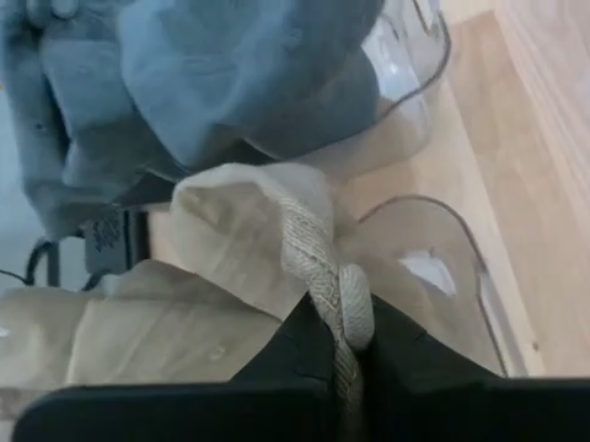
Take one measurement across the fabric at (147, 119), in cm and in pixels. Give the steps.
True size ≈ 19.5 cm
Endpoints: (14, 119), (373, 119)
Size in the image = 373 − 14 = 359 px
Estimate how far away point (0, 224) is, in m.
1.77
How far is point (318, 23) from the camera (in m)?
0.15
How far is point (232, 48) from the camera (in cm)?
16.5
